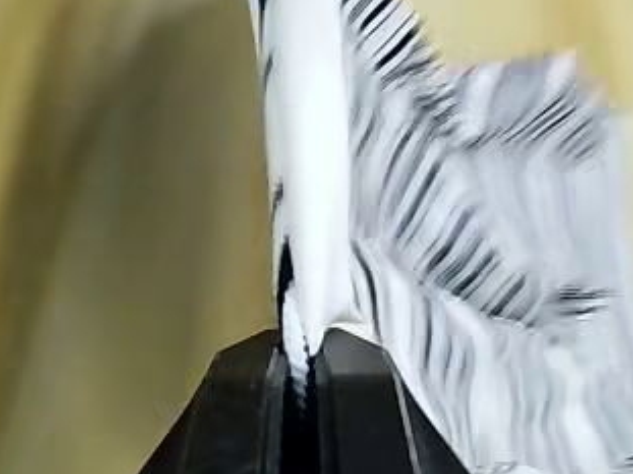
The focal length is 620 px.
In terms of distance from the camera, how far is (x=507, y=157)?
11.88 inches

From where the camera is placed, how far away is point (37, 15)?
0.25 metres

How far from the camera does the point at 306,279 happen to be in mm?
89

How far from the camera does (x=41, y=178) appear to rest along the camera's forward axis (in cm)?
22.4

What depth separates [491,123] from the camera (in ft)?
1.00

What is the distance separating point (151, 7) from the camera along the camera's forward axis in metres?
0.28

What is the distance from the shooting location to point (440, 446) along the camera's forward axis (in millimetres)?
64

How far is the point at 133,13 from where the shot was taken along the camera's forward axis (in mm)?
275

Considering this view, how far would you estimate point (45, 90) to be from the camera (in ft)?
0.79
